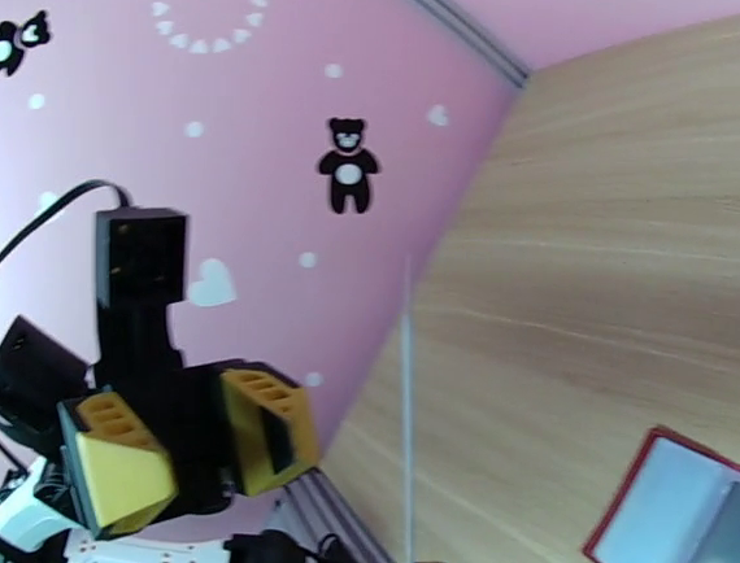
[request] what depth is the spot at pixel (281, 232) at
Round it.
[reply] 30 inches
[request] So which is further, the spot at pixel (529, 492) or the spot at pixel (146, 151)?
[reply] the spot at pixel (146, 151)
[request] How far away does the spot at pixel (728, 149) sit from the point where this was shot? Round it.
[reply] 16 inches
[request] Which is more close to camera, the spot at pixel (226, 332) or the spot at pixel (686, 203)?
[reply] the spot at pixel (686, 203)
